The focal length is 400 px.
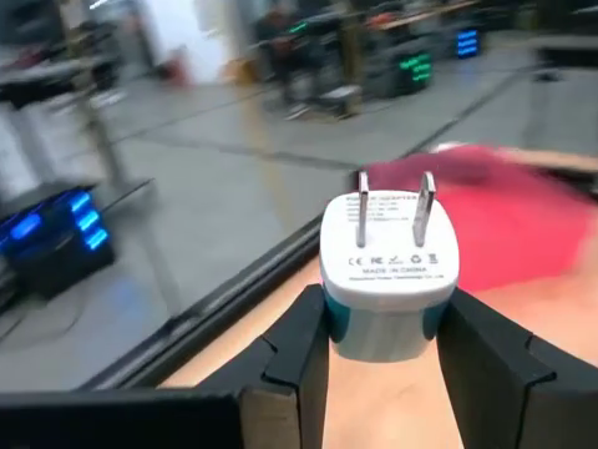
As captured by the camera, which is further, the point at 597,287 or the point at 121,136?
the point at 121,136

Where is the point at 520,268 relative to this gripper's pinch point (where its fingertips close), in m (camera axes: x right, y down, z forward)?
(0.206, 0.025, 0.285)

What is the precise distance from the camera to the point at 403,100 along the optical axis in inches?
176.89

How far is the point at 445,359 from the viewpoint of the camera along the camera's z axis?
3.60 inches

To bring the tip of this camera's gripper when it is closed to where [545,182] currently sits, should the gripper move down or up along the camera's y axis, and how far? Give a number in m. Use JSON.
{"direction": "up", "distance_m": 0.069}

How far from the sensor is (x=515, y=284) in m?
0.401

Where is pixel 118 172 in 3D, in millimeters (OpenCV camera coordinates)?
(-1402, -406, 3343)

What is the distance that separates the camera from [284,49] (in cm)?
441.1

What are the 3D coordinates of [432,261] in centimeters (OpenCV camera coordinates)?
(3.0, 0.8, 8.8)

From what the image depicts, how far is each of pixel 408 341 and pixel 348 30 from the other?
4611 millimetres

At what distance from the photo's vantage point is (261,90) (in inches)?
225.49

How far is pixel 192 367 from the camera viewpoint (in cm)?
39.6

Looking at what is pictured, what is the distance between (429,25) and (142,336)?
16.340 ft

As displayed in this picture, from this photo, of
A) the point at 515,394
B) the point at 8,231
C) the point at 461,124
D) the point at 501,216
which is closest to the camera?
the point at 515,394

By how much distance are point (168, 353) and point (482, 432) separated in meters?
0.368

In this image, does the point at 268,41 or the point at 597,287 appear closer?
the point at 597,287

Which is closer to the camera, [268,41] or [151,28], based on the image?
[268,41]

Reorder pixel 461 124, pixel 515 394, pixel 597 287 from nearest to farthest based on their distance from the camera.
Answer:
1. pixel 515 394
2. pixel 597 287
3. pixel 461 124

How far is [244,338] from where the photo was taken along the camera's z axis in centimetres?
41.5

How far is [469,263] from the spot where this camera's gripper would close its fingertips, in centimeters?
31.1

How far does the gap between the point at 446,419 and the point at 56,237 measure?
91.71 inches

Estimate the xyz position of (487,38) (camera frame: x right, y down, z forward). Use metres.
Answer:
(2.563, -2.532, 5.235)

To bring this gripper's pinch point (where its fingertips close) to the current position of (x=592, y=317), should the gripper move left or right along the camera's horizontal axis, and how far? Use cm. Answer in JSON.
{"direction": "right", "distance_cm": 24.8}

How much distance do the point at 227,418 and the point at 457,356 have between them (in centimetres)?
6.3

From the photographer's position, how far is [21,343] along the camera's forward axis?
1886 millimetres

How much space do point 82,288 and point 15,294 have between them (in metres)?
0.362

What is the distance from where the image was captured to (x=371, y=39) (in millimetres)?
4503
